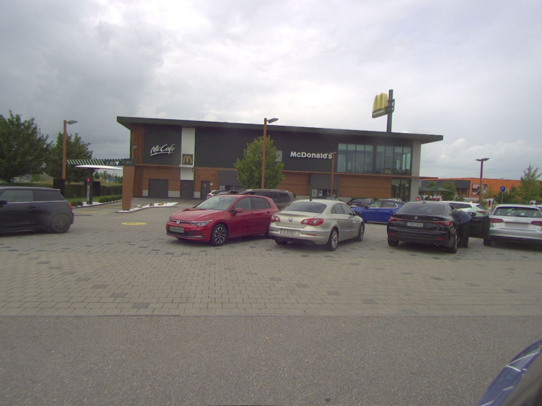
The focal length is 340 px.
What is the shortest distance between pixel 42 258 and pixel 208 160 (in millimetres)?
35725

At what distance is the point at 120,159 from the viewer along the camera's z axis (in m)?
20.7

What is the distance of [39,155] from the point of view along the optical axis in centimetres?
2478

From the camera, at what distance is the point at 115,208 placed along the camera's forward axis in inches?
937

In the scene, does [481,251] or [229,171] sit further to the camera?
[229,171]

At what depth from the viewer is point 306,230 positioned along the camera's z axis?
8854 mm

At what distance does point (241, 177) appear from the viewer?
71.2 ft

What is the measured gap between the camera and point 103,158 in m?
20.3

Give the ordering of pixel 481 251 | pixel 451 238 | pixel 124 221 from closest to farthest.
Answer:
pixel 451 238, pixel 481 251, pixel 124 221

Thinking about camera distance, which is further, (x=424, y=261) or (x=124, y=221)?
(x=124, y=221)

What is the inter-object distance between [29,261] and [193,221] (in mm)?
3866

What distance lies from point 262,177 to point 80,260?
15.1 meters

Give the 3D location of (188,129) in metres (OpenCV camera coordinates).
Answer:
(-10.23, -8.77, 41.01)

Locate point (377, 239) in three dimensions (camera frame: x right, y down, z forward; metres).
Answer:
(3.72, 1.23, 12.12)

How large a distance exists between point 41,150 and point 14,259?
77.4 ft

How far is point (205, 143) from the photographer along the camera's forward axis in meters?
41.4

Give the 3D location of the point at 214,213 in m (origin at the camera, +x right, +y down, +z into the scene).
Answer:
(-1.58, 0.28, 9.34)

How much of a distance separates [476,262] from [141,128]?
38991mm

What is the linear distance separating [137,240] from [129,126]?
3735 cm

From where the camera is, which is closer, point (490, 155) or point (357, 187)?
point (490, 155)

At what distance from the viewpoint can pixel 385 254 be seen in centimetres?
913

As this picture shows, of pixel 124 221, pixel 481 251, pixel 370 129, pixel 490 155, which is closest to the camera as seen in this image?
pixel 481 251

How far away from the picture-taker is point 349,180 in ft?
147
